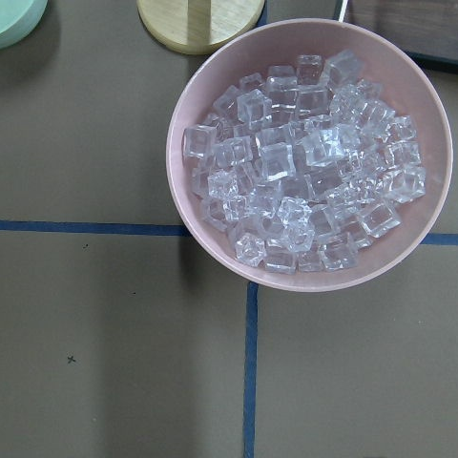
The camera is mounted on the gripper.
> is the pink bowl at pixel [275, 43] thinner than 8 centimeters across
No.
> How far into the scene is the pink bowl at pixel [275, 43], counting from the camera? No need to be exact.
The camera is 35 centimeters from the pink bowl at pixel [275, 43].
